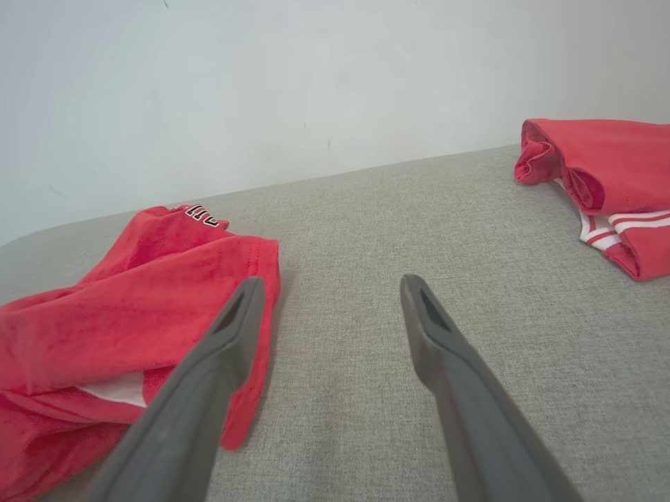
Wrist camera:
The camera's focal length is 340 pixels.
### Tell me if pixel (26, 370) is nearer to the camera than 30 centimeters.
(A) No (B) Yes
B

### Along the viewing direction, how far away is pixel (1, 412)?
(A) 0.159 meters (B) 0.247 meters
A

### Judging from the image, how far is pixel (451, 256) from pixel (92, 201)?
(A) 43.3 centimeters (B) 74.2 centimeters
B

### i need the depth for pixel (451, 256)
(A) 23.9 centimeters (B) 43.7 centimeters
A

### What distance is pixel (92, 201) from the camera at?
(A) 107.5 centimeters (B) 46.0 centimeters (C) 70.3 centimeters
C

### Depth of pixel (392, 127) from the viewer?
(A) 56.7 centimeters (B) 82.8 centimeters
A

